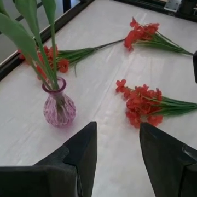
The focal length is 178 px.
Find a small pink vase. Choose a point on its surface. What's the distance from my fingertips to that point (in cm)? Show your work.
Where the fingertips would meet: pixel (118, 131), depth ≈ 11.0 cm
Small pink vase: pixel (59, 105), depth ≈ 31.0 cm
Ahead = object depth − fingertip depth = 31.0 − 11.0 = 20.0 cm
Right of the fingertips ≈ -8.4 cm
Down from the fingertips ≈ -0.9 cm
Distance = √(ahead² + right² + down²) = √(20.0² + (-8.4)² + (-0.9)²) = 21.7 cm
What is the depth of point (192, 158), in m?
0.06
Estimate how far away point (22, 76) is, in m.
0.43
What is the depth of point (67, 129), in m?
0.35
